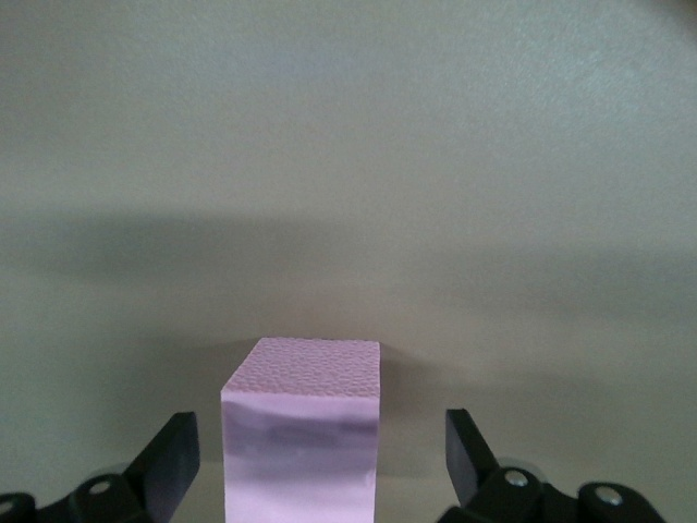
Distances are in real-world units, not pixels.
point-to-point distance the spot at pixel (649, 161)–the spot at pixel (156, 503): 22 cm
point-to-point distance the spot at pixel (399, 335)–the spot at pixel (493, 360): 5 cm
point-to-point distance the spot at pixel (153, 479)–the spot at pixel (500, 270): 16 cm
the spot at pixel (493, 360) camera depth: 21 cm
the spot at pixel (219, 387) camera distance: 22 cm
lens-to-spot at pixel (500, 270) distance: 20 cm
